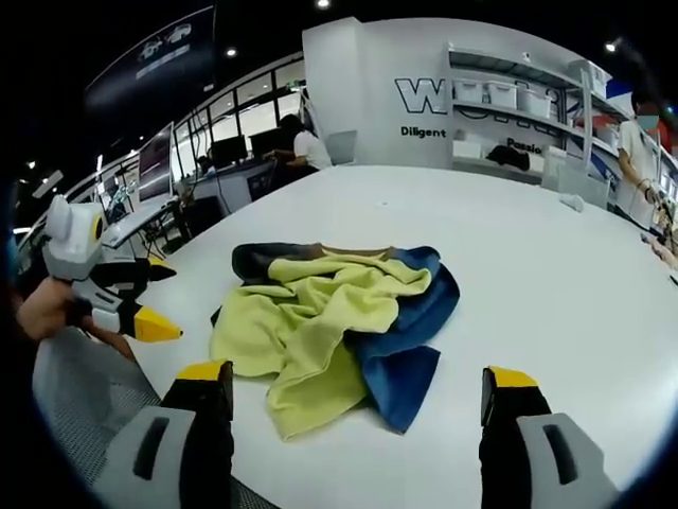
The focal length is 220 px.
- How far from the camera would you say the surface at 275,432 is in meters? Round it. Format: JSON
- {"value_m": 0.14}
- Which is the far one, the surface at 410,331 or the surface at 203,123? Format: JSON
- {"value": "surface at 203,123"}
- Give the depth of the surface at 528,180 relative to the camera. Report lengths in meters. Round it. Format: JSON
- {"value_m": 1.54}
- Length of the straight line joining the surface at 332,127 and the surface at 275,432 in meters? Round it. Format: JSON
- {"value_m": 2.72}
